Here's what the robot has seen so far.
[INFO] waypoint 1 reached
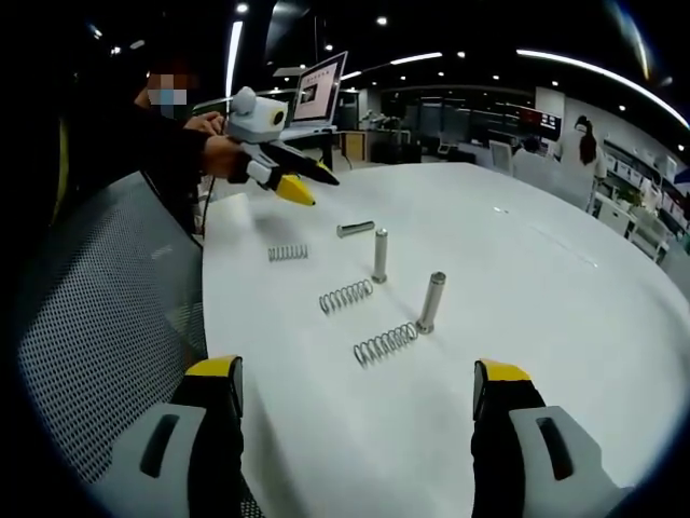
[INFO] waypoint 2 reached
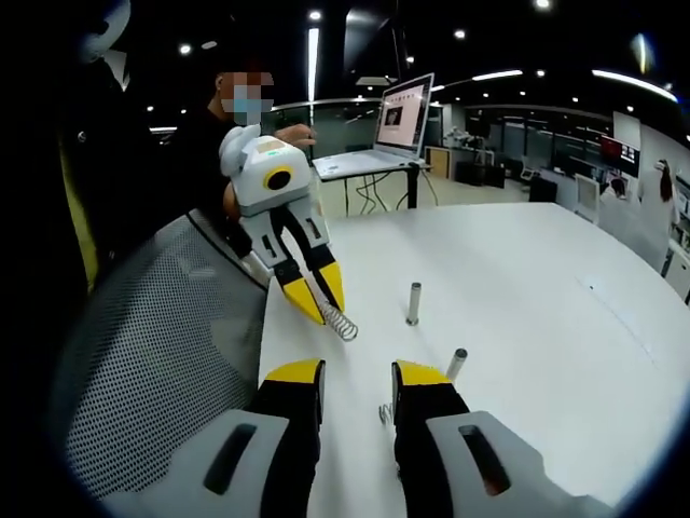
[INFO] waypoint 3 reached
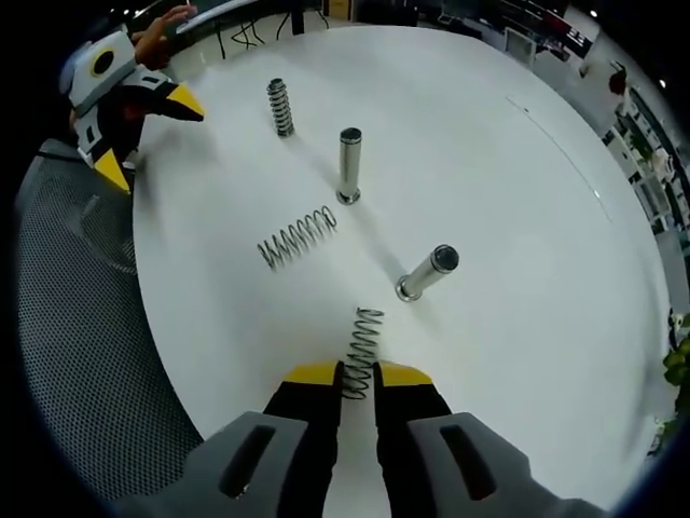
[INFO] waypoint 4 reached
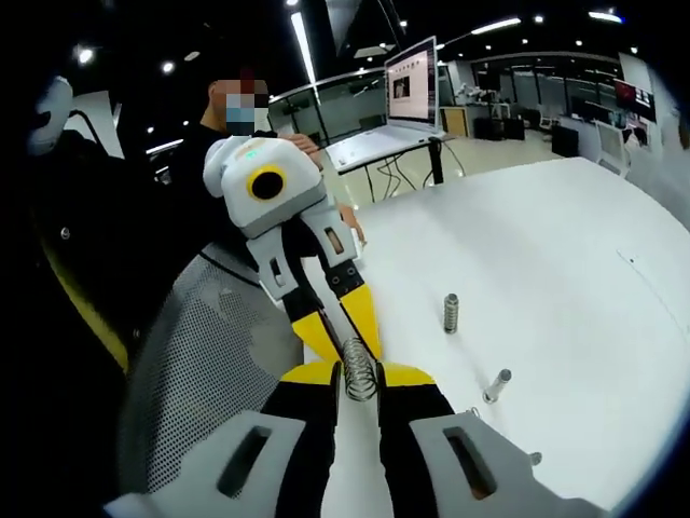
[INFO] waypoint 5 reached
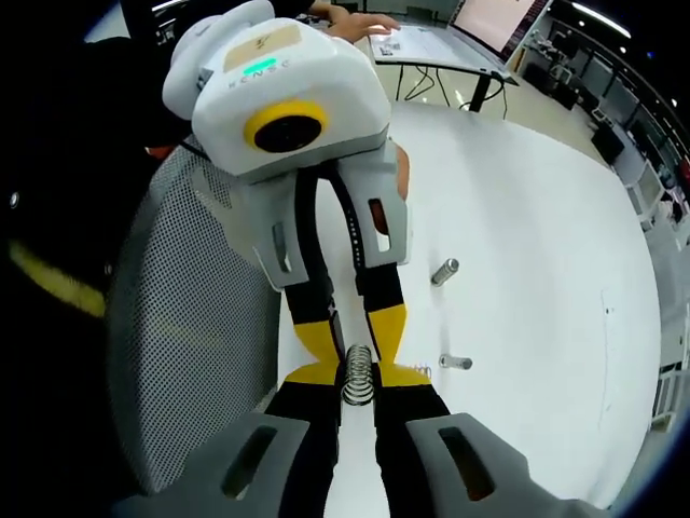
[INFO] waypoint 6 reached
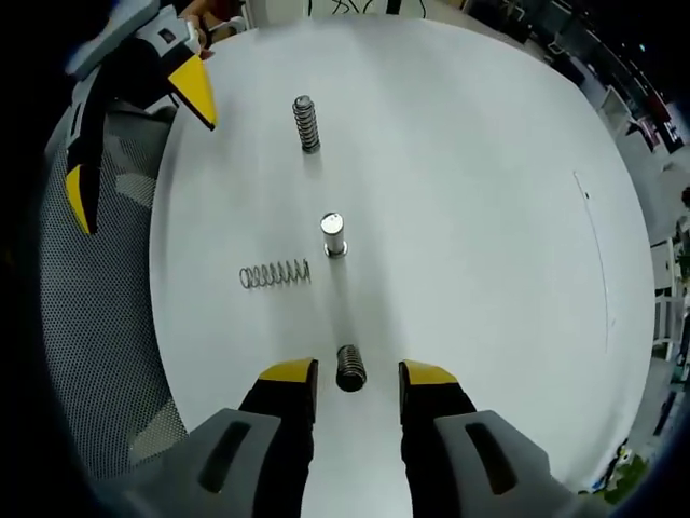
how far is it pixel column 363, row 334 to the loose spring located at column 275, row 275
around 79 millimetres
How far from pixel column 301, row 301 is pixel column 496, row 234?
around 179 millimetres
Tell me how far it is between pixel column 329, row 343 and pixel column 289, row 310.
around 38 millimetres
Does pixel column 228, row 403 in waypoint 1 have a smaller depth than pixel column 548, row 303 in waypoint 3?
yes
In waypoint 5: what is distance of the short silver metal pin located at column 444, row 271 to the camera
around 219 millimetres
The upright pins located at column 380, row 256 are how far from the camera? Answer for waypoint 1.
around 229 millimetres
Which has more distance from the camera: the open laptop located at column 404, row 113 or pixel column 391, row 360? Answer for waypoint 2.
the open laptop located at column 404, row 113
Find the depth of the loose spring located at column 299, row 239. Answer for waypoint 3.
around 149 millimetres
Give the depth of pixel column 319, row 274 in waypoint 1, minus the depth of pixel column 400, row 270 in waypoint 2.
-122 millimetres
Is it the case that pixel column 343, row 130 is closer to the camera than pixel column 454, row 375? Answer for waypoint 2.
no
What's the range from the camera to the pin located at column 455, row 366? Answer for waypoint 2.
around 166 millimetres
